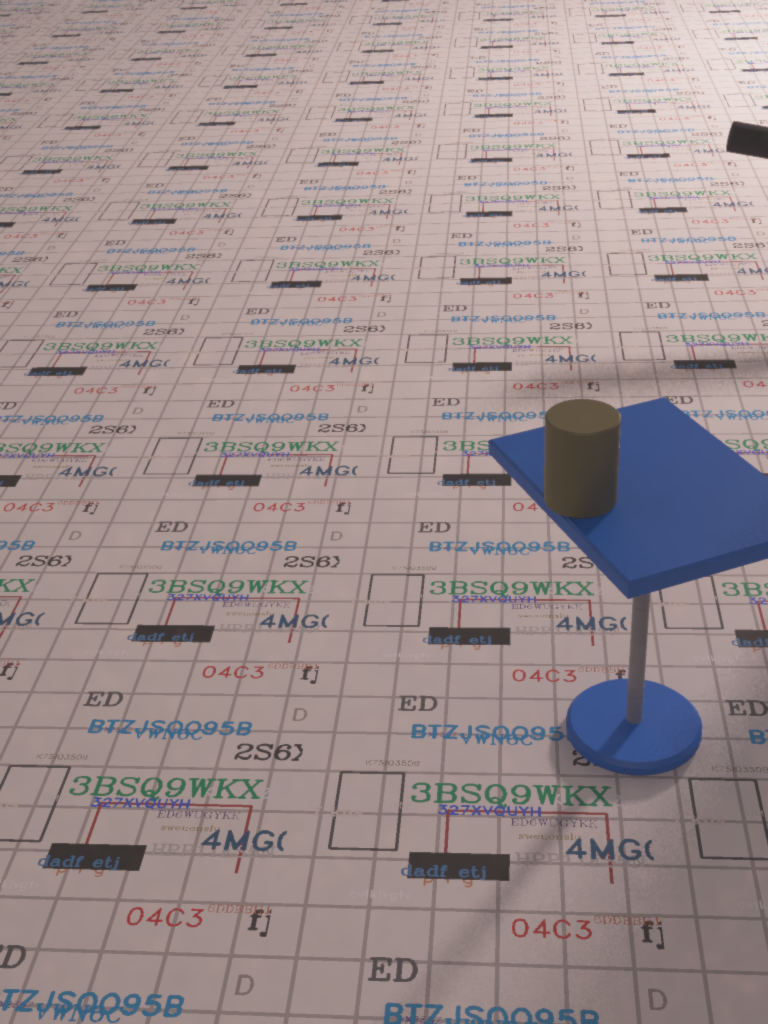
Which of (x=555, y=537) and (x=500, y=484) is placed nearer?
(x=555, y=537)

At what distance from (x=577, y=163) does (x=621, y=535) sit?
0.858 m

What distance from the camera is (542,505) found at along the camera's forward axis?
0.524 metres

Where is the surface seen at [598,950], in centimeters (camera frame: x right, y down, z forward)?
(8.0, 16.4, 49.8)

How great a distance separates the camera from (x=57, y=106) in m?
1.548

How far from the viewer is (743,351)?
3.002 feet

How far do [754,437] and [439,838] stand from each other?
14.97 inches

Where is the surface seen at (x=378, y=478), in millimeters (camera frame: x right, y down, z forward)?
(-3, -20, 797)

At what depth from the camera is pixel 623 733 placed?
586mm

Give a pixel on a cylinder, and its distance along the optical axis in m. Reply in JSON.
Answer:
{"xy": [581, 458], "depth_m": 0.490}

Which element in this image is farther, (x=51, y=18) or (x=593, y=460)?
(x=51, y=18)

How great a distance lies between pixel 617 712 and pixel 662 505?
5.02 inches

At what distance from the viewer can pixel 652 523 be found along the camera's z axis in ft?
1.639

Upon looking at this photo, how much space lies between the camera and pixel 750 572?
0.696 meters

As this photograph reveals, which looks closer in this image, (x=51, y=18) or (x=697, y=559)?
(x=697, y=559)

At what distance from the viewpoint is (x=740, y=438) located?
814mm

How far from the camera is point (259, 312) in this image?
1.015 meters

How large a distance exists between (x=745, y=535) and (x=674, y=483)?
0.141ft
